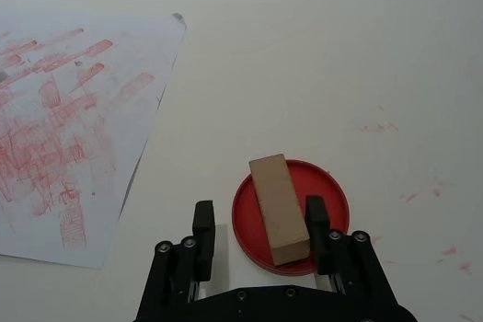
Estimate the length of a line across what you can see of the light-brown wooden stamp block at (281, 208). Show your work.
Physical size: about 1.7 cm
Edge pixels: (262, 214), (299, 204)
Apparent size = sqrt((299 - 262)^2 + (214 - 204)^2) = 38 px
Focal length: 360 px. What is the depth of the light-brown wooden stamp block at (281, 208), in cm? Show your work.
Distance = focal length * physical size / apparent size = 360 * 1.7 / 38 = 16.1 cm
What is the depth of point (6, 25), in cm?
30.8
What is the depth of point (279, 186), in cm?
17.0
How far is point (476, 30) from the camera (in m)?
0.277
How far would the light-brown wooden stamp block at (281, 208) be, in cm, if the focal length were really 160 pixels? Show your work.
Distance = focal length * physical size / apparent size = 160 * 1.7 / 38 = 7.2 cm
